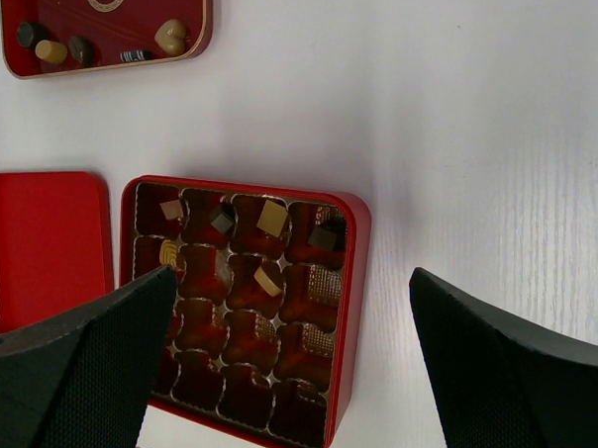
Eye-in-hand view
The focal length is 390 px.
Q1. What depth would a depth sensor at the camera report for pixel (339, 101) in meters? Leave out the unit.
A1. 0.289

Q2. Of the two, pixel (478, 357) and pixel (234, 161), which is closest to the camera?
A2. pixel (478, 357)

Q3. I'm wondering how far pixel (371, 112) is from pixel (339, 101). (in meters) Leave out the unit.
A3. 0.026

Q4. How much distance separates the camera from pixel (371, 112) in meters? Leave out the unit.
A4. 0.281

Q5. What is the direct line distance between pixel (234, 161) and pixel (123, 213) in meters? Leave out the unit.
A5. 0.096

Q6. Roughly how far is pixel (578, 445) from pixel (503, 237) in the actual scene in meters? Leave out the unit.
A6. 0.216

Q7. Is pixel (123, 213) less than 0.68 meters from the camera?
A7. Yes.

